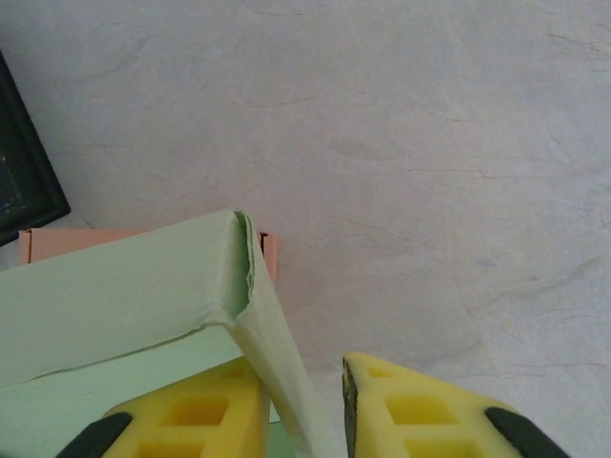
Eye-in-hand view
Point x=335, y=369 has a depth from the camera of 0.25 m.
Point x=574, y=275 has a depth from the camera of 0.25 m.
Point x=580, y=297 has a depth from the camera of 0.25 m.
